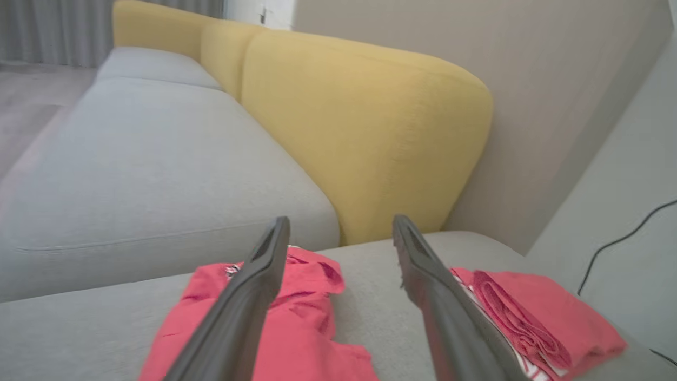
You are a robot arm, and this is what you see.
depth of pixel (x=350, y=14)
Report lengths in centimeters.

110.3 cm

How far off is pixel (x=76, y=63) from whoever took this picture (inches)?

96.1 in

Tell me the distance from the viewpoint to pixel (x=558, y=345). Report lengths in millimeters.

272 mm

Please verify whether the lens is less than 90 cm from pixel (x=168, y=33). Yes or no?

no

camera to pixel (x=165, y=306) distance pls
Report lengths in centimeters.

26.0 cm

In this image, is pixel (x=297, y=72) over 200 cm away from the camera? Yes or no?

no

